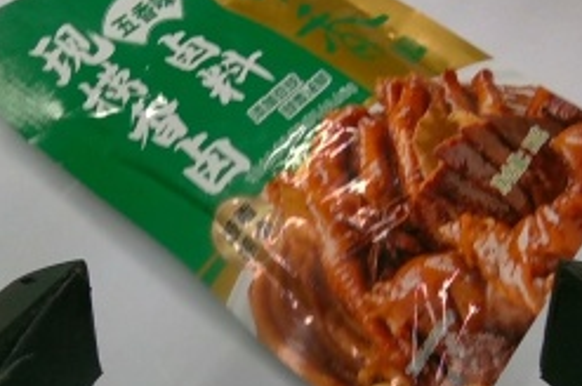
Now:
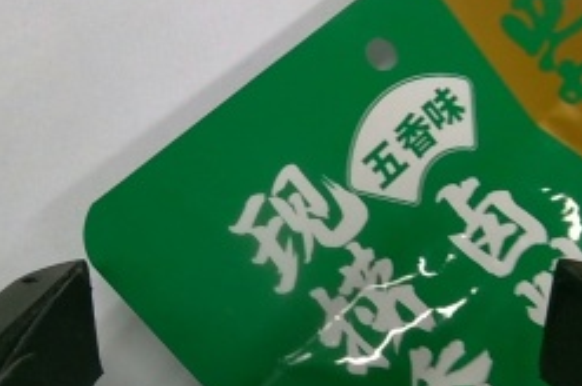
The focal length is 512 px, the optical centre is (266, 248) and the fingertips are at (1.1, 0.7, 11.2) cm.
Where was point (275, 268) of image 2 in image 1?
[56, 73]
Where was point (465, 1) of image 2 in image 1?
out of view
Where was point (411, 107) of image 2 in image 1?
out of view
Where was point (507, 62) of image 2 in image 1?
out of view
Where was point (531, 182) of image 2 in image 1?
[216, 30]
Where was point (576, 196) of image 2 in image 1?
[241, 34]
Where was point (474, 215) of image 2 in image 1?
[181, 47]
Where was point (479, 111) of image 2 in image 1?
[184, 1]
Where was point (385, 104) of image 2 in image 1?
out of view
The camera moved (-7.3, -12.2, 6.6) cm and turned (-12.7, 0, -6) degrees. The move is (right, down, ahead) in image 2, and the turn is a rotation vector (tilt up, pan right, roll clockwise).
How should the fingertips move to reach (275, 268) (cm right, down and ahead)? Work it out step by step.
Match in image 1: (56, 73)
Lens distortion: small
With the camera's turn undone = (56, 73) rotated by (12.7, 0, 6) degrees = (60, -91)
Shift in y = -91 - 268 = -359 px
Pixels from centre = -91 - 248 = -339 px
Depth = (focal length * move down - pixels from centre * move ahead) / shift = (512 * (-12.2) - (-339) * 6.6) / (-359) = (-6246.4 - (-2237.4)) / (-359) = -4009 / (-359) = 11.2 cm
Right of the camera = (x - centre x) * depth / focal length = (275 - 266) * 11.2 / 512 = 0.2 cm
Down from the camera = (y - centre y) * depth / focal length = (268 - 248) * 11.2 / 512 = 0.4 cm
From the fingertips = (right, down, depth) - fingertips = (0.2, 0.4, 11.2) - (1.1, 0.7, 11.2) = (-0.9, -0.3, 0.0) cm
Between the fingers? yes
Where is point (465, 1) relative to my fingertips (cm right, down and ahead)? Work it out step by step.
Match in image 1: out of view, so can't triangulate
Depth ~ 12.6 cm
Right of the camera ~ 5.0 cm
Down from the camera ~ -6.2 cm
From the fingertips = (right, down, depth) - fingertips = (5.0, -6.2, 12.6) - (1.1, 0.7, 11.2) = (3.9, -6.9, 1.4) cm
Between the fingers? no
